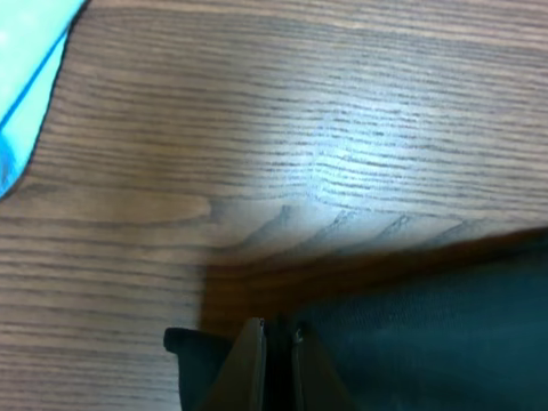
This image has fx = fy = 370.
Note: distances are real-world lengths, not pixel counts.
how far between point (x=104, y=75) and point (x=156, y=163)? 4.8cm.
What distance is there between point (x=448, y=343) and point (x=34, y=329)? 21.0cm.
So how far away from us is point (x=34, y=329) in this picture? 18.6cm.
